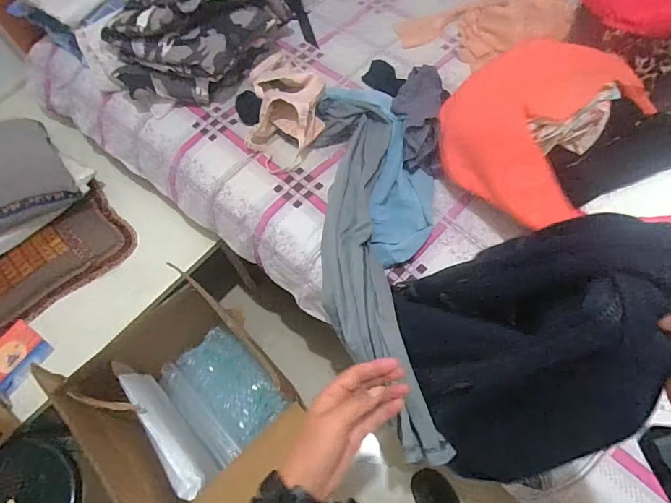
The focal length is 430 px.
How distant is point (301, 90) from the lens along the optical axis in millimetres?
1032

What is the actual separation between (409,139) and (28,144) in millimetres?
938

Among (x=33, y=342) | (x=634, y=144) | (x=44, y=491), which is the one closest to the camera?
(x=634, y=144)

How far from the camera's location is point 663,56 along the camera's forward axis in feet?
2.612

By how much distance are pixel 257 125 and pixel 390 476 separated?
1052mm

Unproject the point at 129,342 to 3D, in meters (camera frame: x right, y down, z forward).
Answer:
(-0.518, 0.228, 1.104)

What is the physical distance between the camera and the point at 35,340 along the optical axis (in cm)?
103.2

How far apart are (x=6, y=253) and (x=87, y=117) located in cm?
39.0

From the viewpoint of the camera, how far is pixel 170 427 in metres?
1.076

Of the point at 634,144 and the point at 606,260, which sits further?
the point at 634,144

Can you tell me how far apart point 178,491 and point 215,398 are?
1.044 feet

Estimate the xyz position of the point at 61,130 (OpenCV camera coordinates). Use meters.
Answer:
(-0.820, -0.364, 1.300)

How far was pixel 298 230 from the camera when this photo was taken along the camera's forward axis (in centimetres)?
92.4

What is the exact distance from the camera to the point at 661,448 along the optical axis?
0.988 feet

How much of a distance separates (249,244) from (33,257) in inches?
21.82

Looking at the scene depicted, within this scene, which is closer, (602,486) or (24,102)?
(602,486)

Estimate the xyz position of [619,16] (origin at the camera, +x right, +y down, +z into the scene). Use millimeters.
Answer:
(547, -452, 797)

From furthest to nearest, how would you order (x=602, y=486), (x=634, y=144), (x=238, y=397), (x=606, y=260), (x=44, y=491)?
(x=238, y=397)
(x=44, y=491)
(x=634, y=144)
(x=602, y=486)
(x=606, y=260)

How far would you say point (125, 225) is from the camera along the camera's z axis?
1.173m

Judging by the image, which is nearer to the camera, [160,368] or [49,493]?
[49,493]

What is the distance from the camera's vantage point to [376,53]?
3.711ft

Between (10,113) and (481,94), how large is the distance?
1.313 meters

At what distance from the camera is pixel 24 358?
1019 mm
